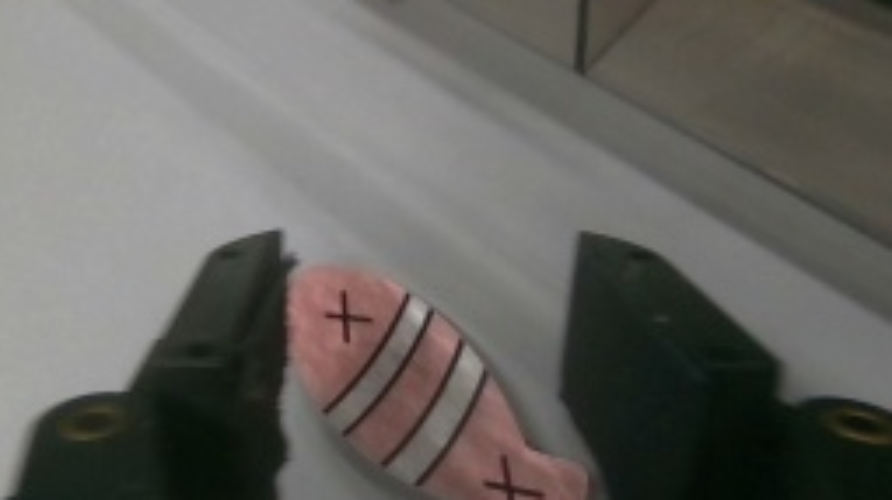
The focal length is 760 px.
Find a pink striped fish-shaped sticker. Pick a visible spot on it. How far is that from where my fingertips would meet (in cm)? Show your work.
Where the fingertips would meet: at (412, 299), depth ≈ 11.2 cm
Pink striped fish-shaped sticker: at (393, 368), depth ≈ 11.8 cm
Forward = object depth − fingertip depth = 11.8 − 11.2 = 0.6 cm
Right of the fingertips ≈ -0.2 cm
Down from the fingertips ≈ 1.1 cm
Straight-line distance = √(forward² + right² + down²) = √(0.6² + (-0.2)² + 1.1²) = 1.3 cm
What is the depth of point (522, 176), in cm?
13.4
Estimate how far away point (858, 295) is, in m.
0.113
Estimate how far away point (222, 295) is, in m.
0.085
